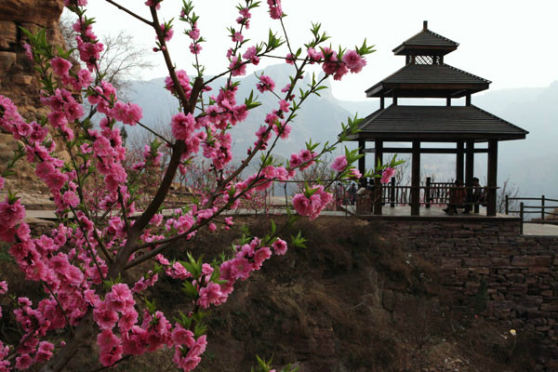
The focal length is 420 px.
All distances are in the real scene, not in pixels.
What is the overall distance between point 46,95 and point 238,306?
20.8 ft

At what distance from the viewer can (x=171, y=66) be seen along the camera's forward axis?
2994 mm

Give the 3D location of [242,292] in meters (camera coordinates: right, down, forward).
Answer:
(-0.76, 2.19, 8.76)

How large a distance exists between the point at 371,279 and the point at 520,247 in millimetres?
5344

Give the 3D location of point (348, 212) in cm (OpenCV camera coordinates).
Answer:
(209, 80, 1279)

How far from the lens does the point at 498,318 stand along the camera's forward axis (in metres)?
11.8

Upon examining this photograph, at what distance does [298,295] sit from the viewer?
9.06 m

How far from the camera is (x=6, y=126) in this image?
2730mm

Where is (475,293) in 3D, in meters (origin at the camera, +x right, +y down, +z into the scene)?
(5.49, 3.00, 11.85)

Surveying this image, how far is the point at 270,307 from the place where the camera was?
8633mm

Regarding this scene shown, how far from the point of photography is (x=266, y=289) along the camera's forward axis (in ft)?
29.6

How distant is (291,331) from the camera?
8312 mm

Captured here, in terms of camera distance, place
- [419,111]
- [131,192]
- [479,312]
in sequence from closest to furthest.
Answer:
[131,192] → [479,312] → [419,111]

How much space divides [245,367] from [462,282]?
23.4ft

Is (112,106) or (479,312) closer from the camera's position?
(112,106)

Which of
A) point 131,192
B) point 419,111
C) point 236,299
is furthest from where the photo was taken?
point 419,111

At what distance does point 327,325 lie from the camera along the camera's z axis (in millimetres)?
8648

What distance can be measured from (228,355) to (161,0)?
638 cm

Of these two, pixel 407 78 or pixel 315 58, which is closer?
pixel 315 58

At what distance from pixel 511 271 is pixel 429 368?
203 inches

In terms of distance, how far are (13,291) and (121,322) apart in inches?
242

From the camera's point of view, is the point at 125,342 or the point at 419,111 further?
the point at 419,111

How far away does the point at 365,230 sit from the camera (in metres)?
11.4
